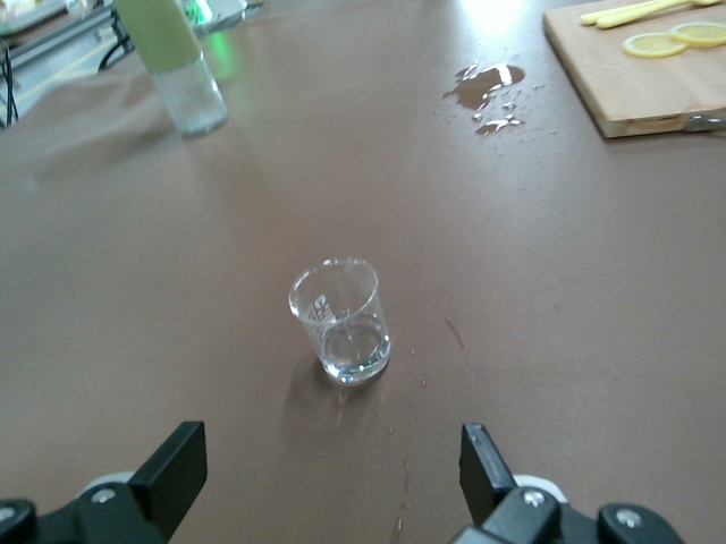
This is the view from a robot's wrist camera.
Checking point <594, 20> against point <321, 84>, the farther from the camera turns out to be point <321, 84>.
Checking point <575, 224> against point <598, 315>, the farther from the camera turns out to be point <575, 224>.
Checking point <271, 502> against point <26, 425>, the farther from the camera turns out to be point <26, 425>.
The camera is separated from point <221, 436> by 25.3 cm.
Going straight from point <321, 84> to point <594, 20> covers 35.4 cm.
